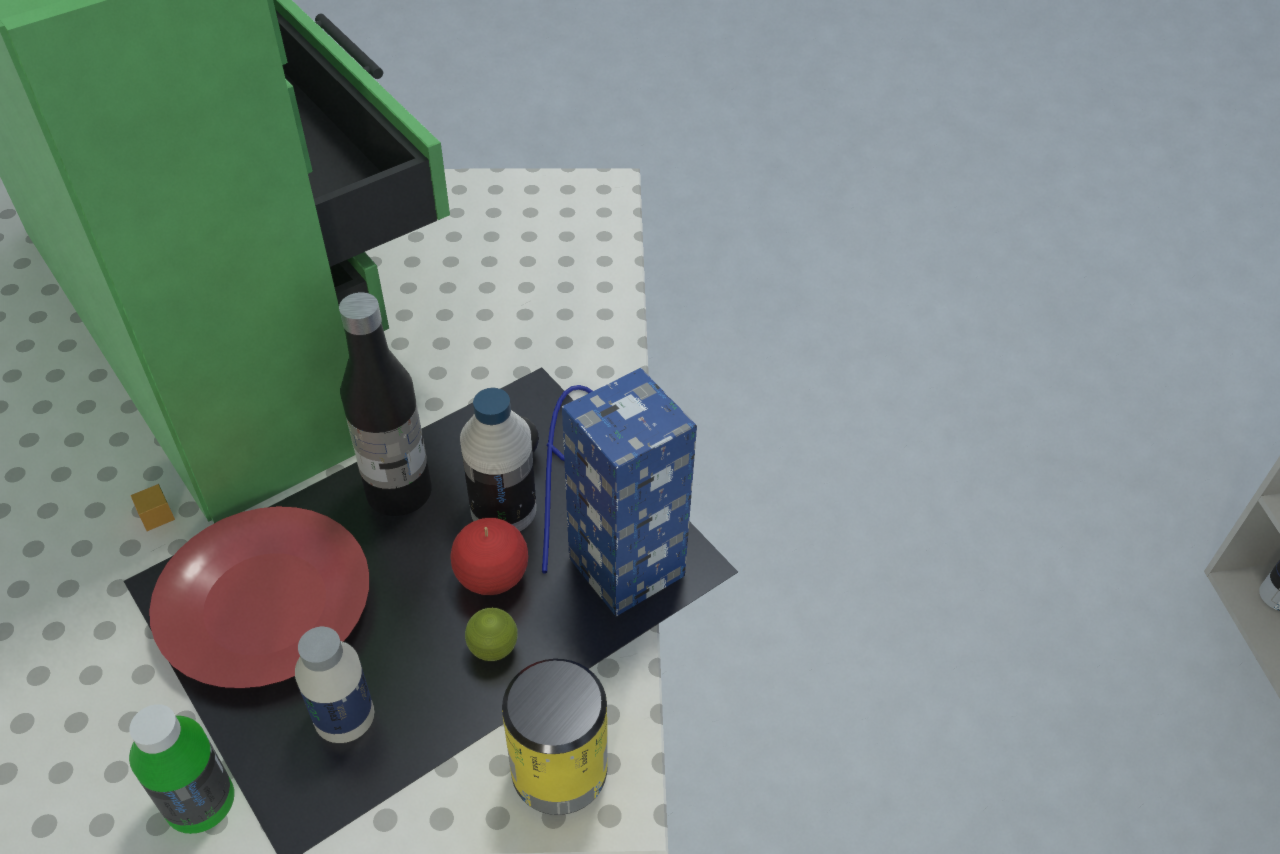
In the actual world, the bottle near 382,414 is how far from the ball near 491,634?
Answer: 0.200 m
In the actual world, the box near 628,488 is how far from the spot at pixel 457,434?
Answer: 0.305 m
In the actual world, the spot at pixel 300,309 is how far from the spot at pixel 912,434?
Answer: 1.495 m
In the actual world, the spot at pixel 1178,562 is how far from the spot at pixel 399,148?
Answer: 1.611 m
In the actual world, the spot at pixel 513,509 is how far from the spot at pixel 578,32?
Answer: 2.365 m
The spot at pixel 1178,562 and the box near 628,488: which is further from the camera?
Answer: the spot at pixel 1178,562
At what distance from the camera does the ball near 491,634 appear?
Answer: 0.959 m
